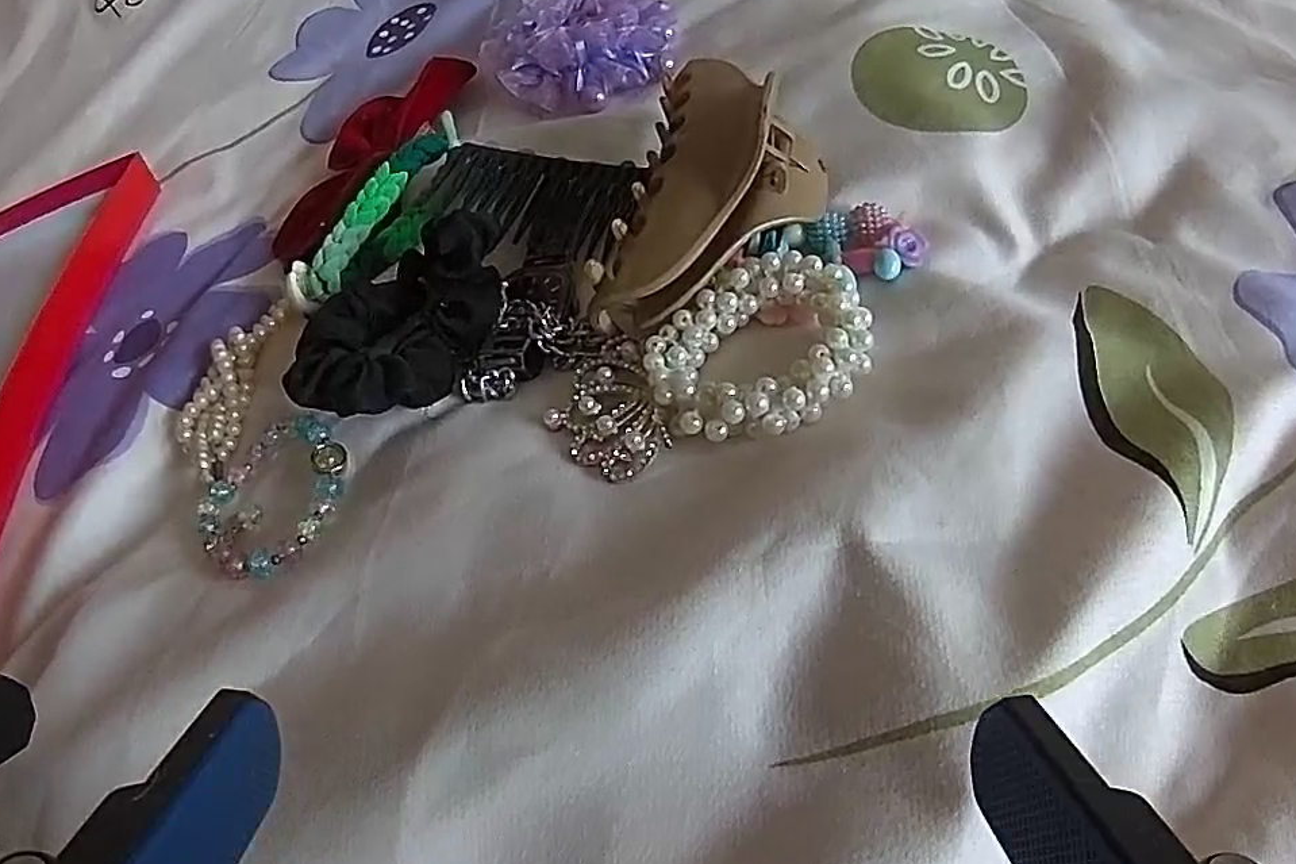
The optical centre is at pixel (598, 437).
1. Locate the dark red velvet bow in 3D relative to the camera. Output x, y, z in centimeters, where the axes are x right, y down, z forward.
(-10.9, -15.2, 34.9)
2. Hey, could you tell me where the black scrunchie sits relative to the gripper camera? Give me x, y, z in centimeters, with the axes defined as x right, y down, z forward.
(-7.5, -3.6, 25.3)
